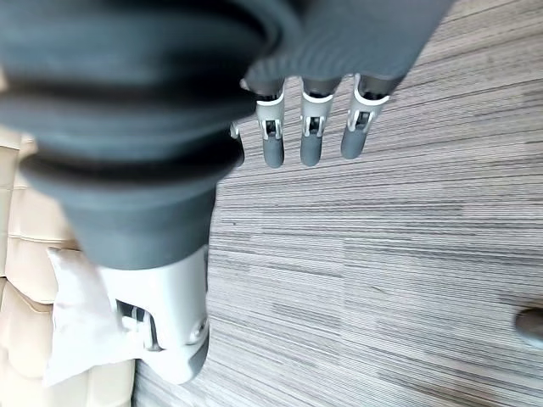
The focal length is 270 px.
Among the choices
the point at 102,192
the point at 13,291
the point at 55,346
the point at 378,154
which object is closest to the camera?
the point at 102,192

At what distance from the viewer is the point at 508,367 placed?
448 mm

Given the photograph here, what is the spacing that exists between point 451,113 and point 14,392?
1460 millimetres

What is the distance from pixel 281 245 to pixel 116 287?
67.8 centimetres

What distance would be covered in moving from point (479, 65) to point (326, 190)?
0.376 m

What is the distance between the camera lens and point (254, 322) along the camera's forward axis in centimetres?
77.5

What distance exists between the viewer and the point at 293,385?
68.6 centimetres

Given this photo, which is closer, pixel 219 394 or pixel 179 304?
pixel 179 304

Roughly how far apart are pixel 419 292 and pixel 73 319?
0.929 m

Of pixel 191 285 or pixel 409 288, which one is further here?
pixel 409 288

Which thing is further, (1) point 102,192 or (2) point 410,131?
(2) point 410,131

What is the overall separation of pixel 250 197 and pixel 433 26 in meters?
0.761

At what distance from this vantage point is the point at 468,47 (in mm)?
522

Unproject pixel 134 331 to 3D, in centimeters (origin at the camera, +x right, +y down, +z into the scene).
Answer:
(-4.1, 3.7, 8.6)

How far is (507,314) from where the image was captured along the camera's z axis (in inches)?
17.99

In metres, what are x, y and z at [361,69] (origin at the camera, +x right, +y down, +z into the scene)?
(0.029, -0.043, 0.077)

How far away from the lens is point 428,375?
1.694 ft

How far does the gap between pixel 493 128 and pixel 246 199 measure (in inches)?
23.35

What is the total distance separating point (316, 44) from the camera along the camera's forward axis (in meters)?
0.068

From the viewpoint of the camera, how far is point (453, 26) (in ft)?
1.773

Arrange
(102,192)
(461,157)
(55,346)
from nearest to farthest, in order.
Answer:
(102,192)
(461,157)
(55,346)

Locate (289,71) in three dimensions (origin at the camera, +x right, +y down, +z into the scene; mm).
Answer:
(8, -42, 77)

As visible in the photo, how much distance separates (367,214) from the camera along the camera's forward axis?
61.1cm
